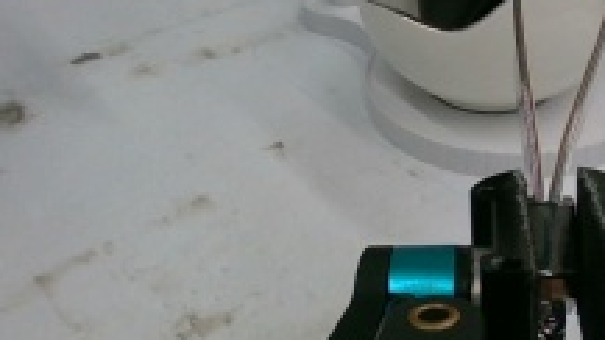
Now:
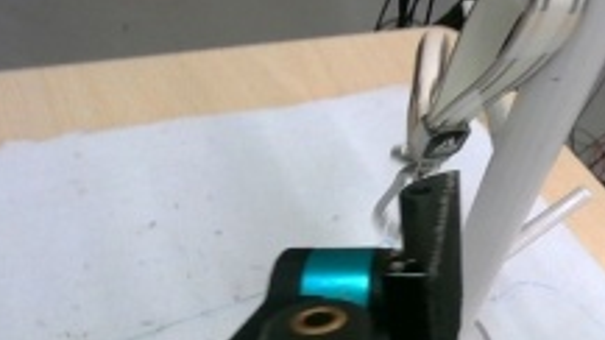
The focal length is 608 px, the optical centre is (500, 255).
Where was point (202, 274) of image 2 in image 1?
[180, 7]
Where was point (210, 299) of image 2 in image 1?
[188, 15]
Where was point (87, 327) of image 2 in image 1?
[110, 34]
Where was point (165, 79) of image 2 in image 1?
out of view
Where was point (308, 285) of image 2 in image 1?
on the gripper
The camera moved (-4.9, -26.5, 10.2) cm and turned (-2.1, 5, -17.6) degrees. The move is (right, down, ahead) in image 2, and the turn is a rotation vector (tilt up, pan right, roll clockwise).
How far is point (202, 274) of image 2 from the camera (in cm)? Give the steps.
Same point in image 1: (180, 7)
Lens distortion: small
Without the rotation = (180, 7) rotated by (2.1, -5, 17.6) degrees = (204, -131)
Disparity in y = -131 - 274 = -405 px
Pixels from centre = -131 - 255 = -386 px
Depth = (focal length · move down - pixels from centre · move ahead) / disparity = (608 · (-26.5) - (-386) · 10.2) / (-405) = (-16112 - (-3937.2)) / (-405) = -12174.8 / (-405) = 30.1 cm
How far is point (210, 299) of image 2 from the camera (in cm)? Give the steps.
Same point in image 1: (188, 15)
Lens distortion: small
Without the rotation = (188, 15) rotated by (2.1, -5, 17.6) degrees = (210, -120)
Disparity in y = -120 - 299 = -419 px
Pixels from centre = -120 - 255 = -375 px
Depth = (focal length · move down - pixels from centre · move ahead) / disparity = (608 · (-26.5) - (-375) · 10.2) / (-419) = (-16112 - (-3825)) / (-419) = -12287 / (-419) = 29.3 cm
